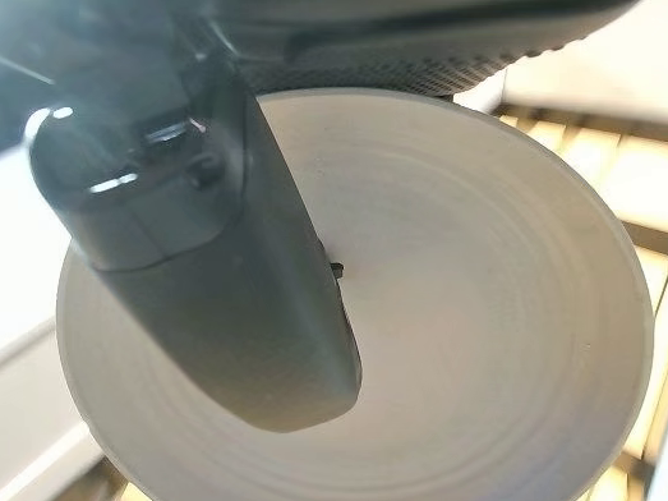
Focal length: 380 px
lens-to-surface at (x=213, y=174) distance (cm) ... 4
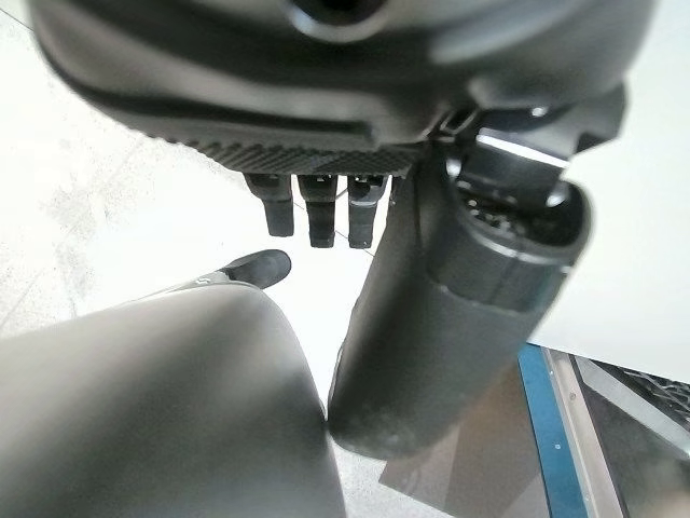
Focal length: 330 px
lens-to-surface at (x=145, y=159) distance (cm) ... 92
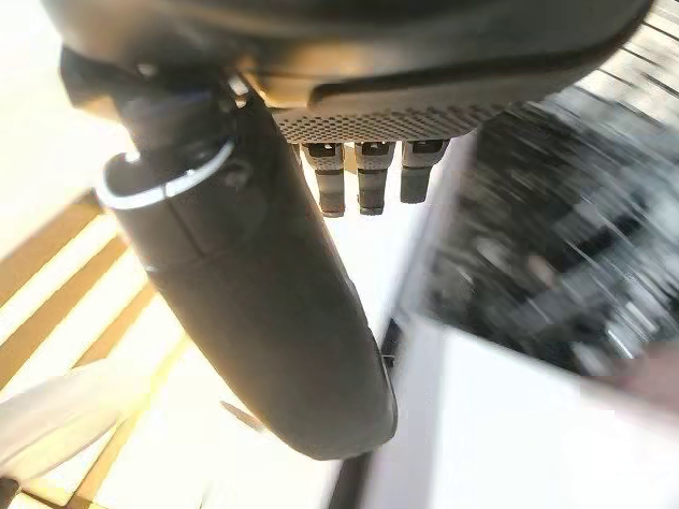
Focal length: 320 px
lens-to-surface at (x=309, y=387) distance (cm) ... 7
